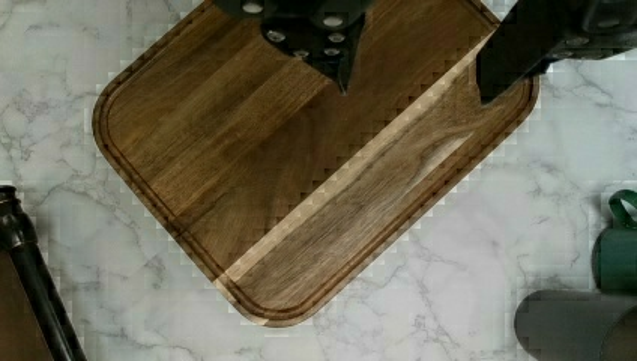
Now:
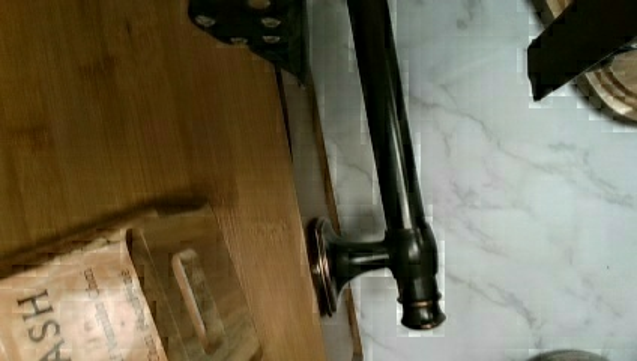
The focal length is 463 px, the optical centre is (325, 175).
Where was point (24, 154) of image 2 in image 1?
out of view
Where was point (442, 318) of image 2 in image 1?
out of view
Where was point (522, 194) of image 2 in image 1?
out of view
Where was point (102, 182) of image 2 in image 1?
out of view
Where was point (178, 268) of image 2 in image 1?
out of view
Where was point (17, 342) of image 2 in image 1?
out of view
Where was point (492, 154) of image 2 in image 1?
out of view
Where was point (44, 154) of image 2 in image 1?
out of view
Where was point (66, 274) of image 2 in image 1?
out of view
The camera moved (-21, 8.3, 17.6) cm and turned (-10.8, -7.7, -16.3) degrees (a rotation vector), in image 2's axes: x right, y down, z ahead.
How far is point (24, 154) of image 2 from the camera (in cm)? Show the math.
In image 1: out of view, so can't triangulate
Depth ≈ 23.0 cm
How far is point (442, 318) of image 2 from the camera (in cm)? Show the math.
In image 1: out of view, so can't triangulate
Depth ≈ 25.3 cm
